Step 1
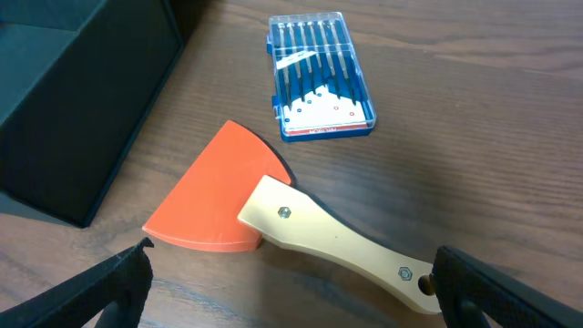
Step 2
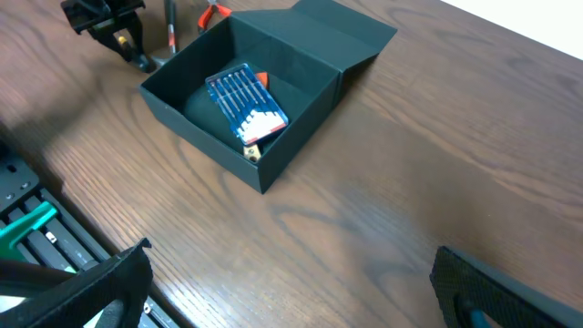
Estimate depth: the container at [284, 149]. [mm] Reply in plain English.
It's about 369 mm away.
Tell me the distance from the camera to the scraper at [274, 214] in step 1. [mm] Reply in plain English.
179 mm, roughly.
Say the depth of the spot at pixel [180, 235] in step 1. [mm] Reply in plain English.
180 mm or so.
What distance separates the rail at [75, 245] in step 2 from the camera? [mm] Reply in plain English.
334 mm from the camera.
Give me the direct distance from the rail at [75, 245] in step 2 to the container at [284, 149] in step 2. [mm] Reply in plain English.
approx 265 mm
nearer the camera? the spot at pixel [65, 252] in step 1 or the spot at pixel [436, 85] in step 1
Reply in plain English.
Should be the spot at pixel [65, 252] in step 1.
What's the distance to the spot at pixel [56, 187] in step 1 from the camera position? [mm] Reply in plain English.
The camera is 170 mm from the spot at pixel [56, 187] in step 1.
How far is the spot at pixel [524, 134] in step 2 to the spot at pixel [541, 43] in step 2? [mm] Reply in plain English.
roughly 238 mm
